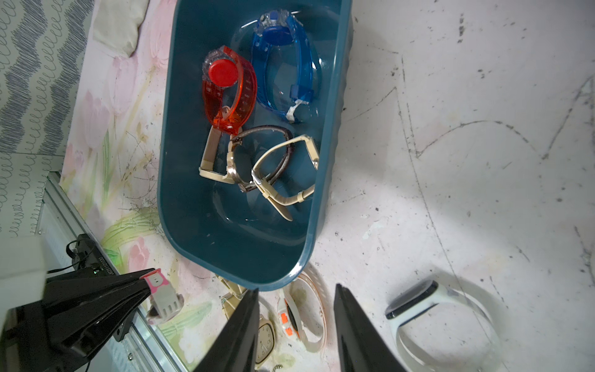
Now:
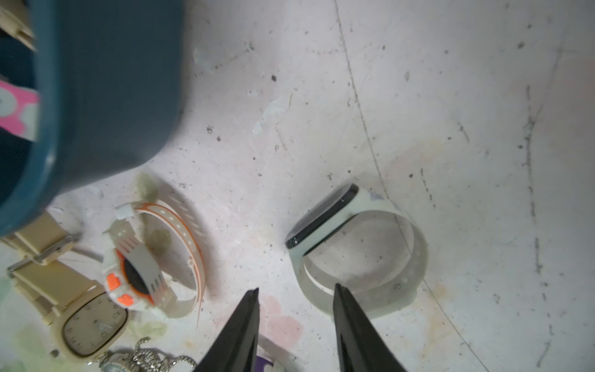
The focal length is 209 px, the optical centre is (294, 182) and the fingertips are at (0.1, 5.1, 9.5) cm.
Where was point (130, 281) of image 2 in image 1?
[291, 320]
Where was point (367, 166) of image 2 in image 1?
[444, 268]
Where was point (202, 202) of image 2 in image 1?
[328, 276]
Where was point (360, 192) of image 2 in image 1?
[439, 288]
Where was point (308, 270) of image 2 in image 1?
[402, 339]
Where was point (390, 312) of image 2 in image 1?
out of view
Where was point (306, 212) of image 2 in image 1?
[399, 294]
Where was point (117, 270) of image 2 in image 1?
[286, 311]
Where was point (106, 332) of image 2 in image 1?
[264, 351]
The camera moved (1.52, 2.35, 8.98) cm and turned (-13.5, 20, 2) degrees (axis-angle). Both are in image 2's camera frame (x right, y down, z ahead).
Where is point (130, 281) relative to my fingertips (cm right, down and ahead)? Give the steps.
In image 1: (291, 320)
Lens distortion: small
Without the rotation = (291, 320) rotated by (13.5, -20, -2) degrees = (223, 265)
Shift in x = 223 - 130 = 93 px
Pixels from centre = 223 - 294 = -71 px
Depth = (focal length * move right - pixels from centre * move ahead) / shift = (209 * 1.52 - (-71) * 8.98) / 93 = (317.68 - (-637.58)) / 93 = 955.26 / 93 = 10.3 cm
Right of the camera ≈ -8.1 cm
Down from the camera ≈ 4.6 cm
Offset = (right, down, depth) - fingertips = (-8.1, 4.6, 10.3) - (0.1, 5.1, 9.5) = (-8.2, -0.5, 0.8) cm
Would the fingertips close on that exact spot? no
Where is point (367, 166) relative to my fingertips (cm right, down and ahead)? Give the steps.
In image 1: (444, 268)
Lens distortion: small, but non-square pixels can throw off triangulation
Depth by eye ≈ 10.7 cm
Right of the camera = (x - centre x) * depth / focal length = (367 - 294) * 10.7 / 209 = 3.7 cm
Down from the camera = (y - centre y) * depth / focal length = (166 - 182) * 10.7 / 209 = -0.8 cm
Offset = (right, down, depth) - fingertips = (3.7, -0.8, 10.7) - (0.1, 5.1, 9.5) = (3.6, -5.9, 1.2) cm
Would the fingertips close on that exact spot? no
